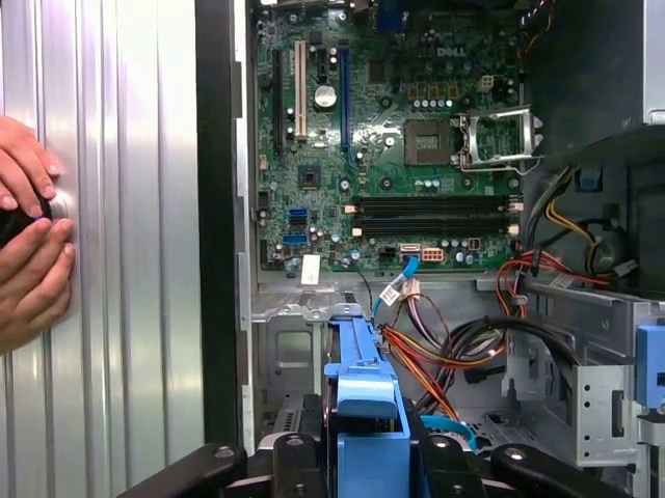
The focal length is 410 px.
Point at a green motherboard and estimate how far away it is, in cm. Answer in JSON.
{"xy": [358, 101], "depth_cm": 38.3}
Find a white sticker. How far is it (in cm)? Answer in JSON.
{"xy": [310, 259], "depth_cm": 33.0}
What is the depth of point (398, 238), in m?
0.385
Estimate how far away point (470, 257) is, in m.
0.379
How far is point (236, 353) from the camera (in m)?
0.233
